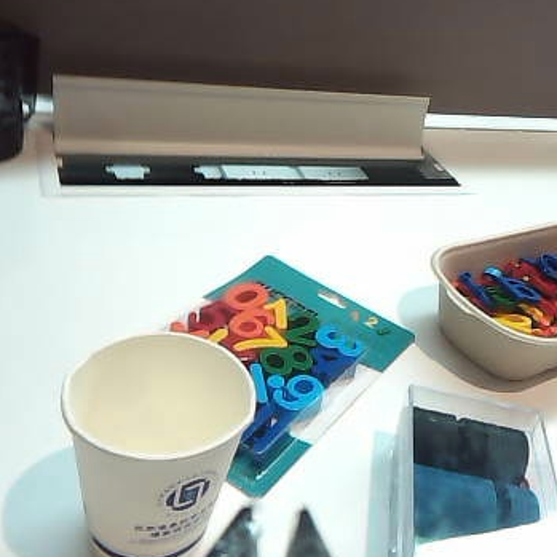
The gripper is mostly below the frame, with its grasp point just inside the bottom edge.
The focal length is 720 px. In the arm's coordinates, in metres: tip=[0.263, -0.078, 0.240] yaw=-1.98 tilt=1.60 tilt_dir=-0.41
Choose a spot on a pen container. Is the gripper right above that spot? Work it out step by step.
Pen container: at (481, 540)
Where the gripper would land: below the picture
Offset right in the picture ≈ 0.094 m
Offset up in the picture ≈ 0.158 m
Picture right, in the arm's axes = (cos(yaw), sin(yaw)) = (cos(-1.98), sin(-1.98)) = (-0.398, -0.917)
Picture up, in the arm's axes = (-sin(yaw), cos(yaw)) = (0.917, -0.398)
Move = offset right × picture right + offset up × picture up = 0.094 × (-0.398, -0.917) + 0.158 × (0.917, -0.398) = (0.107, -0.149) m
Target = tip + move = (0.263, -0.078) + (0.107, -0.149) = (0.370, -0.227) m
Distance to move = √(0.107² + (-0.149)²) = 0.183 m
Lined up (within 0.02 m)? 0.183 ≥ 0.02, so no
